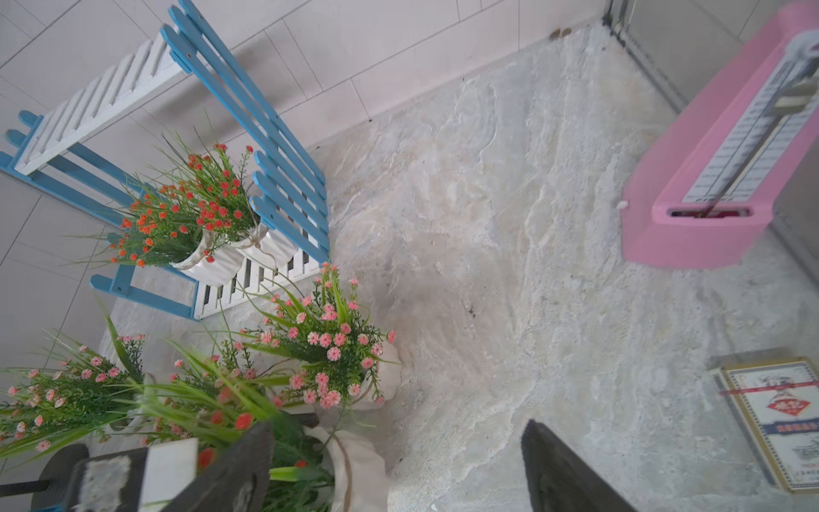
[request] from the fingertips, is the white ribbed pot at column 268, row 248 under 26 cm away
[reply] Nope
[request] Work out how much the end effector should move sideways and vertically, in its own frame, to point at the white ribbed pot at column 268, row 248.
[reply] Left: 20.4 cm; down: 8.3 cm
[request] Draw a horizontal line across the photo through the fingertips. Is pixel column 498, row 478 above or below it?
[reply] Below
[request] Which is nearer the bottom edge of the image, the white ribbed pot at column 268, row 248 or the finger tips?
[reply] The finger tips
